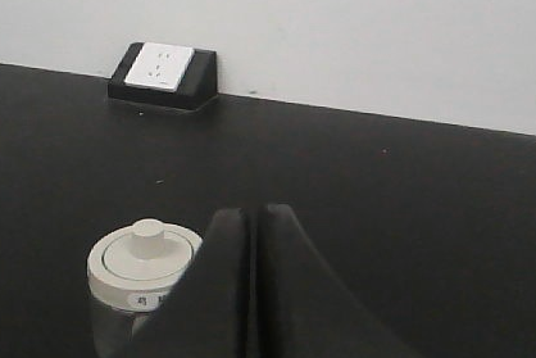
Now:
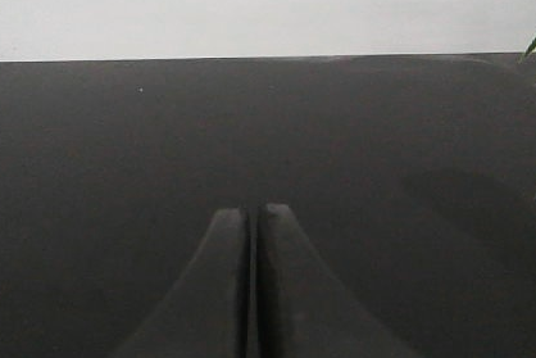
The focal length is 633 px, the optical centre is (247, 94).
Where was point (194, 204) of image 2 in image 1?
[430, 291]
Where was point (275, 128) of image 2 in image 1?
[520, 222]
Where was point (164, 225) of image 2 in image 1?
[400, 306]
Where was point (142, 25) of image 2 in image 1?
[393, 83]
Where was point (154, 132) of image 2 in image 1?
[395, 201]
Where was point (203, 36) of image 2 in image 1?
[452, 102]
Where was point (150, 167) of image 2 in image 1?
[389, 239]
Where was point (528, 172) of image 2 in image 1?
out of view
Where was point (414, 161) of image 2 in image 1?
out of view
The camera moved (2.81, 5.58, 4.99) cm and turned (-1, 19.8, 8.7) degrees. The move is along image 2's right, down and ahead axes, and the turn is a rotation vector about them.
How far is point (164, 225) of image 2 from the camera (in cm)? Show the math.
Same point in image 1: (400, 306)
Lens distortion: small
Corrected for the turn = (400, 306) rotated by (1, -19.8, -8.7) degrees = (207, 279)
Shift in y = 279 - 225 = 54 px
Pixels from centre = 279 - 94 = 185 px
Depth = (focal length * move down - pixels from centre * move ahead) / shift = (633 * 5.58 - 185 * 4.99) / 54 = (3532.14 - 923.15) / 54 = 2608.99 / 54 = 48.3 cm
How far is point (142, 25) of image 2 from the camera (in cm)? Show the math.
Same point in image 1: (393, 83)
Lens distortion: small
Corrected for the turn = (393, 83) rotated by (1, -19.8, -8.7) degrees = (168, 67)
Shift in y = 67 - 25 = 42 px
Pixels from centre = 67 - 94 = -27 px
Depth = (focal length * move down - pixels from centre * move ahead) / shift = (633 * 5.58 - (-27) * 4.99) / 42 = (3532.14 - (-134.73)) / 42 = 3666.87 / 42 = 87.3 cm
